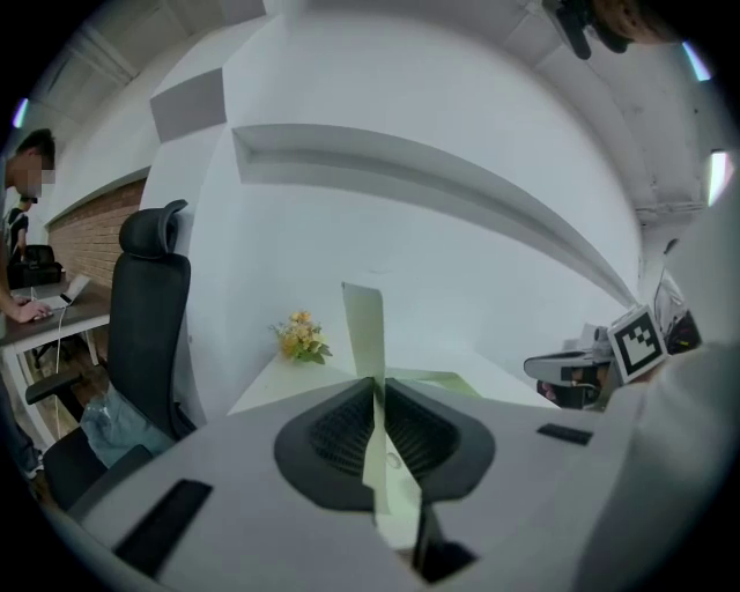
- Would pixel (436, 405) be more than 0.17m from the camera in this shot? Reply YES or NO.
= NO
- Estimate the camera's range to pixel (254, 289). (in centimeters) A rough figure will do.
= 59
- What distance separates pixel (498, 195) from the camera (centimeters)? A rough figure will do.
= 62
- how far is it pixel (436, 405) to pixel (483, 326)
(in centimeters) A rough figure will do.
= 83
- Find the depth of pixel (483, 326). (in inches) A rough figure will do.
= 29
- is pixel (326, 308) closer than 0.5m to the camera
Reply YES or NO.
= NO
